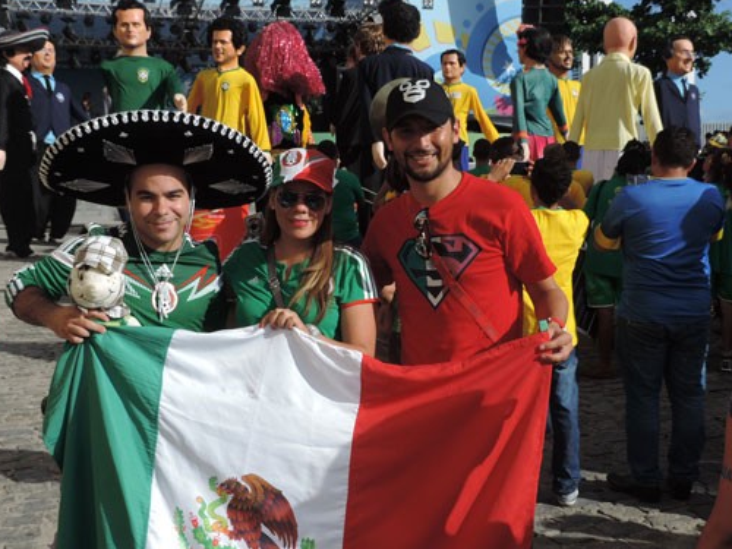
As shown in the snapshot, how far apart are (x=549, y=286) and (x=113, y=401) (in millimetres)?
1516

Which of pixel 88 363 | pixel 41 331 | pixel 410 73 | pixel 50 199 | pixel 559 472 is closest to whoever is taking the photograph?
pixel 88 363

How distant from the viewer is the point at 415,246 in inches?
135

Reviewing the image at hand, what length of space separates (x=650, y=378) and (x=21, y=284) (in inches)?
127

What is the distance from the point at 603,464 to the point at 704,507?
0.72m

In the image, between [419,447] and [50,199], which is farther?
[50,199]

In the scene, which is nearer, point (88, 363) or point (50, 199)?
point (88, 363)

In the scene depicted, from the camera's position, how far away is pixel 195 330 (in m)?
3.20

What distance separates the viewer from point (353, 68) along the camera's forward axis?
275 inches

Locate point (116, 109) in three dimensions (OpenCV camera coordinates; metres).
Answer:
(-1.83, -1.21, 7.08)

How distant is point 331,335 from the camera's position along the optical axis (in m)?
3.21

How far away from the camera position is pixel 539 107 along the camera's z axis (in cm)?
860

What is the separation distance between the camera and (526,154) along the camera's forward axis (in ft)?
24.0

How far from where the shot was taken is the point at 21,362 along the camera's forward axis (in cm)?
765

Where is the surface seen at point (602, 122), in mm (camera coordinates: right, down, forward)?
(1961, -1263, 8094)

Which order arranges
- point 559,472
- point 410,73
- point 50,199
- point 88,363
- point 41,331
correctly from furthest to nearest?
point 50,199 > point 41,331 > point 410,73 > point 559,472 > point 88,363

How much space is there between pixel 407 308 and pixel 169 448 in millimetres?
1032

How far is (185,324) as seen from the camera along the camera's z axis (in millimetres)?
3176

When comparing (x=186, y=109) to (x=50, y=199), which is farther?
(x=50, y=199)

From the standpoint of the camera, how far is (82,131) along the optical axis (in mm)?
2982

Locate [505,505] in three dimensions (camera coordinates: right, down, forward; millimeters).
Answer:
(434, 718, 3012)

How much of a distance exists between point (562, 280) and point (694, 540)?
144 centimetres

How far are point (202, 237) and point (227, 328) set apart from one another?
9.87ft
